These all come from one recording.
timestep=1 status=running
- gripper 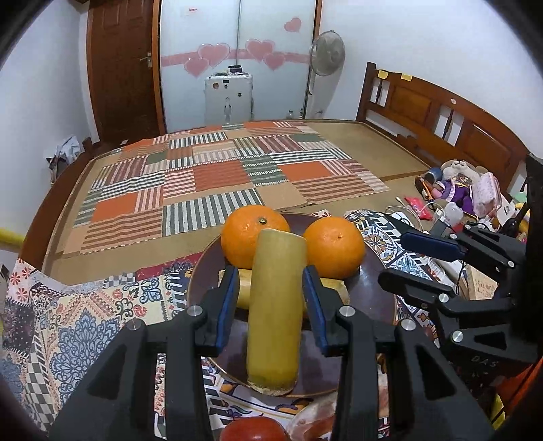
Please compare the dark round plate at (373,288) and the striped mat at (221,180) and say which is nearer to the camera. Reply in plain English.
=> The dark round plate, it seems.
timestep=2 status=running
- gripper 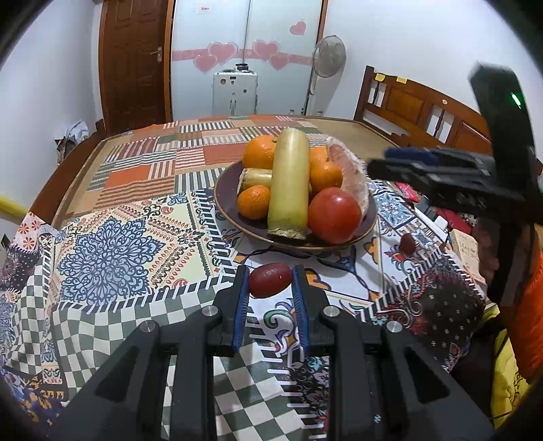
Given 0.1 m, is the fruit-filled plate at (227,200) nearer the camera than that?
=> no
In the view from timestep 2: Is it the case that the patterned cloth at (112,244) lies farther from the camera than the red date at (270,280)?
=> yes
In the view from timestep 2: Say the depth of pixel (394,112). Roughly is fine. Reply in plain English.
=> Around 1.2 m.
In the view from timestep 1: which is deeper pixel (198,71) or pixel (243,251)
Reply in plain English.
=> Pixel (198,71) is deeper.
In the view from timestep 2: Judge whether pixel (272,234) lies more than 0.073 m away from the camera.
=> yes
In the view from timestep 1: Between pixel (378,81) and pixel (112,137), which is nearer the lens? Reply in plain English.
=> Looks like pixel (378,81).
